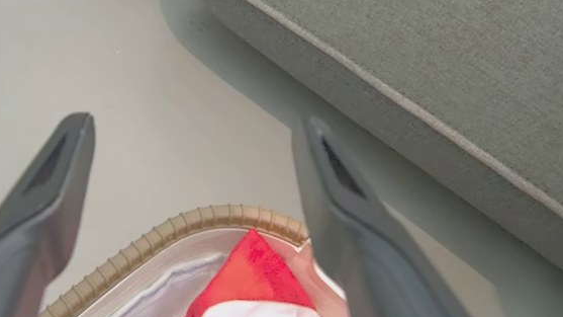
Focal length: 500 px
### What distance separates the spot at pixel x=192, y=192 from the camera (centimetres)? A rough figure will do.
Approximately 42 cm.

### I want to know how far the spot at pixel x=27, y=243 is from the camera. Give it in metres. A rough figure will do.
Its depth is about 0.07 m.

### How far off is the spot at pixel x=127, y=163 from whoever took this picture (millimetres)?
About 410 mm from the camera.

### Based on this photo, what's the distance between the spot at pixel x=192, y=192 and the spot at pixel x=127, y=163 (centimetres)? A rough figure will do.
I'd say 6 cm.

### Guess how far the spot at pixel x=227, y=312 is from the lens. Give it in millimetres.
220 mm.

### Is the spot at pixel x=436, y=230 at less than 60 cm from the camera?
yep

